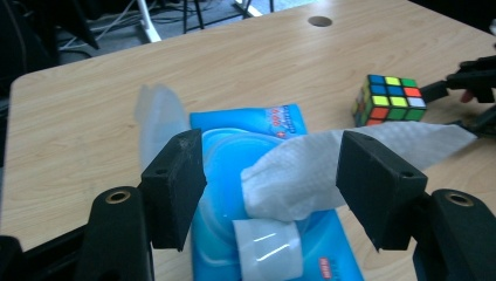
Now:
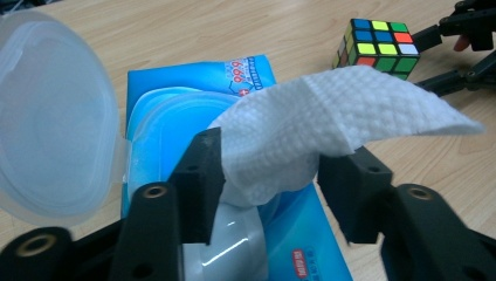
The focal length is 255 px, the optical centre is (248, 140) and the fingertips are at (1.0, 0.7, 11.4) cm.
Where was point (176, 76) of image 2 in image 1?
[227, 119]
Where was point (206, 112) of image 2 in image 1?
[253, 149]
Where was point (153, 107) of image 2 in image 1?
[213, 143]
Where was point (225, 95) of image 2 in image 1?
[266, 136]
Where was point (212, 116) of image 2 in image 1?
[259, 153]
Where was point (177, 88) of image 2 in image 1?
[229, 129]
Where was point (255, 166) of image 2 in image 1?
[299, 192]
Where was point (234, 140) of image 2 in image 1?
[276, 171]
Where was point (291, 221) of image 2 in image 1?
[318, 237]
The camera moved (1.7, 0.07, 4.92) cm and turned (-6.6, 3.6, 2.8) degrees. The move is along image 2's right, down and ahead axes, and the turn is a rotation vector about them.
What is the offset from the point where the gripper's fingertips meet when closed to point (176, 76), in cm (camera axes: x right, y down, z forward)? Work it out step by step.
Match in image 1: (227, 119)
Lens distortion: small
Corrected for the turn = (227, 119) rotated by (6.6, -3.6, -2.8) degrees = (209, 90)
Shift in x = 209 - 176 = 33 px
Pixels from centre = 209 - 248 = -39 px
Depth = (focal length * move right - pixels from centre * move ahead) / shift = (255 * 1.7 - (-39) * 4.92) / 33 = (433.5 - (-191.88)) / 33 = 625.38 / 33 = 19.0 cm
Right of the camera = (x - centre x) * depth / focal length = (176 - 248) * 19.0 / 255 = -5.4 cm
Down from the camera = (y - centre y) * depth / focal length = (76 - 140) * 19.0 / 255 = -4.8 cm
Offset = (right, down, depth) - fingertips = (-5.4, -4.8, 19.0) - (1.0, 0.7, 11.4) = (-6.4, -5.5, 7.6) cm
Between the fingers? no
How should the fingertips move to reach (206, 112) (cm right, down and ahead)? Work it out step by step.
Match in image 1: (253, 149)
Lens distortion: small
Corrected for the turn = (253, 149) rotated by (6.6, -3.6, -2.8) degrees = (237, 120)
Shift in x = 237 - 206 = 31 px
Pixels from centre = 237 - 248 = -11 px
Depth = (focal length * move right - pixels from centre * move ahead) / shift = (255 * 1.7 - (-11) * 4.92) / 31 = (433.5 - (-54.12)) / 31 = 487.62 / 31 = 15.7 cm
Right of the camera = (x - centre x) * depth / focal length = (206 - 248) * 15.7 / 255 = -2.6 cm
Down from the camera = (y - centre y) * depth / focal length = (112 - 140) * 15.7 / 255 = -1.7 cm
Offset = (right, down, depth) - fingertips = (-2.6, -1.7, 15.7) - (1.0, 0.7, 11.4) = (-3.6, -2.4, 4.3) cm
Between the fingers? no
